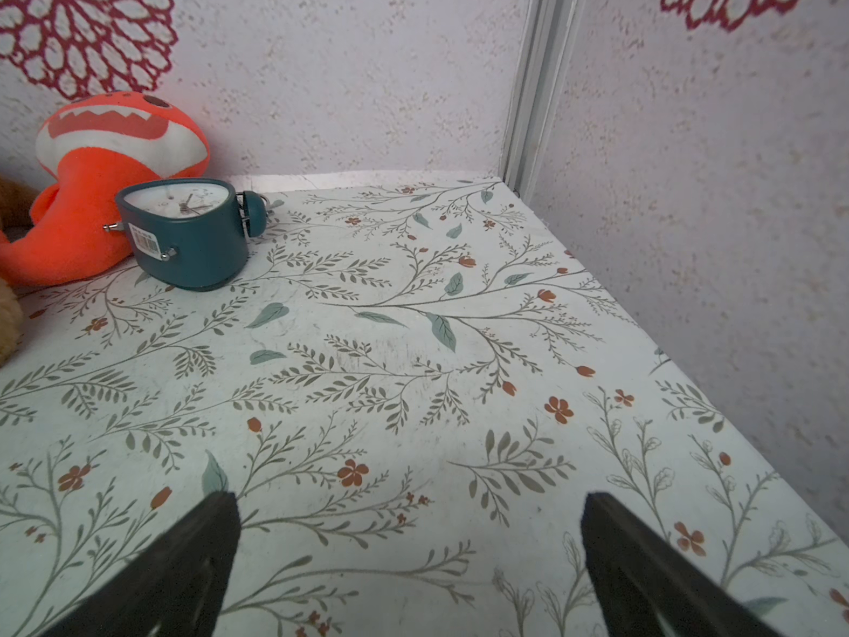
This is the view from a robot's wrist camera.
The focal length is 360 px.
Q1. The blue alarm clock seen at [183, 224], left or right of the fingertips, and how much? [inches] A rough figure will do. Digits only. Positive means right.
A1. -7

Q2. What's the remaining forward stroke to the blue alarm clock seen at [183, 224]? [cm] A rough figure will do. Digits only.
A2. 20

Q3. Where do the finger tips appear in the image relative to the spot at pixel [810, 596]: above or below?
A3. above

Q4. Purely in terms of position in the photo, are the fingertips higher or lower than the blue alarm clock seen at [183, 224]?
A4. lower

